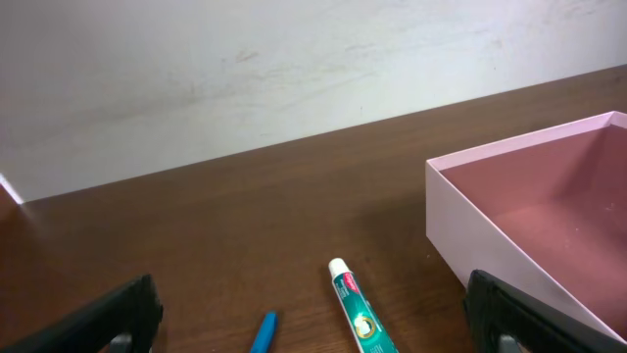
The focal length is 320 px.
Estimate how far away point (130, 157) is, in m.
0.588
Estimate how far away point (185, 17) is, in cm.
48.8
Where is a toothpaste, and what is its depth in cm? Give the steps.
Pixel: (370, 336)
Edges: (347, 316), (369, 303)
Span in pixels = sqrt((369 - 347)^2 + (316 - 303)^2) = 26 px
True span ≈ 2.0 cm
Depth = focal length * true span / span in pixels = 320 * 2.0 / 26 = 24.6 cm
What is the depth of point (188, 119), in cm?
56.7
